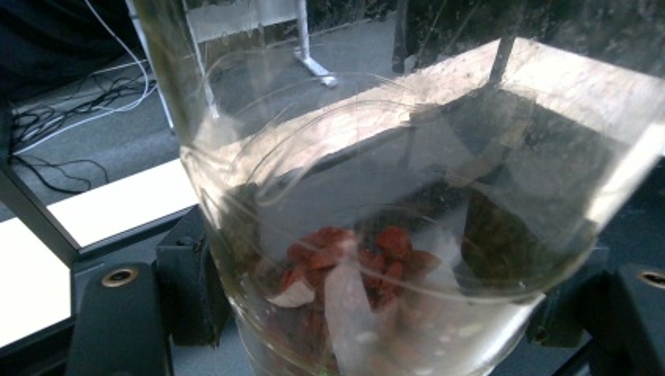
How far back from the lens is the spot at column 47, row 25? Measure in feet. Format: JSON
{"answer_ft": 5.3}
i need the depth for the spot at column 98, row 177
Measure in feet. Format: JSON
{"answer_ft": 4.6}
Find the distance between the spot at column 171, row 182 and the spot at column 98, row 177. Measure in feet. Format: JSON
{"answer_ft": 4.6}
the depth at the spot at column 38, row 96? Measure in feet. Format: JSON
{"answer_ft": 5.9}
